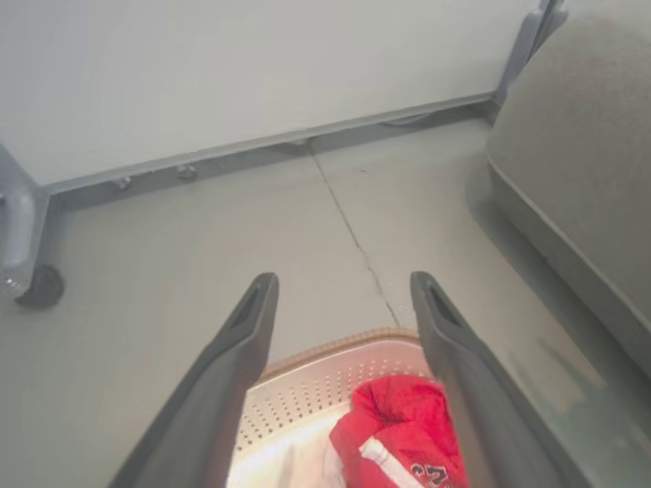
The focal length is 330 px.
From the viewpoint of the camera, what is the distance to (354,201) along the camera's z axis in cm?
63.0

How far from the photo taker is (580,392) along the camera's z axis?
0.40 m

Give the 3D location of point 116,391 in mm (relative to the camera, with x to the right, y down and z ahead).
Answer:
(-272, 193, 435)

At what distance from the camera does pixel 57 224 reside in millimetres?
615

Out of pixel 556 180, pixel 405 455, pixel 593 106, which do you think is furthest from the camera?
pixel 556 180

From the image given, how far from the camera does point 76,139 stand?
521 mm

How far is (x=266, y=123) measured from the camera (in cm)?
60.8

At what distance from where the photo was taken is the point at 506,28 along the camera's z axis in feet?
2.03

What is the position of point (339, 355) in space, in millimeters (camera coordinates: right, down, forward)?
(14, 106, 311)

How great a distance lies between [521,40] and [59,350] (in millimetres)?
973

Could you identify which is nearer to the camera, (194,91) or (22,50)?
(22,50)

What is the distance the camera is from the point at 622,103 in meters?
0.31

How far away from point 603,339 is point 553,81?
36.9 centimetres

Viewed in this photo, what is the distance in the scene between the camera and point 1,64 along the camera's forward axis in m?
0.42

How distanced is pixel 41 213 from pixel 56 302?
0.14 metres

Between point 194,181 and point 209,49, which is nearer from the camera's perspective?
point 209,49

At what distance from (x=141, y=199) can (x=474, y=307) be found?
0.62 meters

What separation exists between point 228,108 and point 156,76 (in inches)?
4.35

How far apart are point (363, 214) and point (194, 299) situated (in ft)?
1.04

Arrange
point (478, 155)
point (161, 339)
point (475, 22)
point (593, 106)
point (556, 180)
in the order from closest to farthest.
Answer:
1. point (593, 106)
2. point (556, 180)
3. point (161, 339)
4. point (475, 22)
5. point (478, 155)

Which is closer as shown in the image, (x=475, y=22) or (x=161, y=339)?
(x=161, y=339)

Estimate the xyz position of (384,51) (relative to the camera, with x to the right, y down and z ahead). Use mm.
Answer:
(103, -335, 578)

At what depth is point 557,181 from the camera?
398 millimetres
